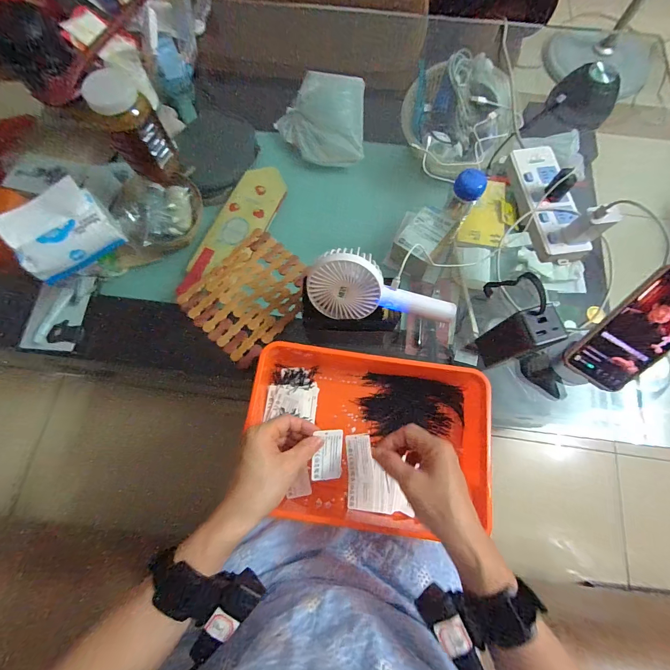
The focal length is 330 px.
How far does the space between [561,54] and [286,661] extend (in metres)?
2.301

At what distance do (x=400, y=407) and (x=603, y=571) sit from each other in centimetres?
98.4

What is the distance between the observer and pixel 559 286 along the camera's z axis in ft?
2.516

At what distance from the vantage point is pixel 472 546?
0.282 meters

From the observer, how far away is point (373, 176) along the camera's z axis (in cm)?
84.1

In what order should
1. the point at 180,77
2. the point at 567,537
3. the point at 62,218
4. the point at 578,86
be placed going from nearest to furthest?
the point at 62,218 < the point at 180,77 < the point at 578,86 < the point at 567,537

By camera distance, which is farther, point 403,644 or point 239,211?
point 239,211

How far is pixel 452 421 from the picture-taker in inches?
19.06

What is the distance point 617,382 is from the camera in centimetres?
45.3

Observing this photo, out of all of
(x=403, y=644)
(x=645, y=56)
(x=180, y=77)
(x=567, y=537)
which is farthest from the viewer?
(x=645, y=56)

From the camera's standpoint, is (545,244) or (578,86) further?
(578,86)

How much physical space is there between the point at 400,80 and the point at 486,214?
15.64 inches

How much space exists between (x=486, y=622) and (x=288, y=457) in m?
0.219

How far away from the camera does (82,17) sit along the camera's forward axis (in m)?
0.656

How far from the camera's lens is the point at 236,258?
570 millimetres

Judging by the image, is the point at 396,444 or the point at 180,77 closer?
the point at 396,444

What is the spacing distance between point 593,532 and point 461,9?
169.1 centimetres

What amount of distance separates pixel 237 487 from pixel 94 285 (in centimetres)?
63.9

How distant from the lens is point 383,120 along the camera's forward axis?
32.87 inches

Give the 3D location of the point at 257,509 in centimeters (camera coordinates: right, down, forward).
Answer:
(-7.2, 16.3, 31.1)

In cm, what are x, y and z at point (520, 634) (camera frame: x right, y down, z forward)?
(14.7, 23.7, 26.4)

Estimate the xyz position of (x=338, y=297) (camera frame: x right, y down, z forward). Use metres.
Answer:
(0.005, -0.051, 0.459)

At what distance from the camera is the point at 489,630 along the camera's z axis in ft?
0.908
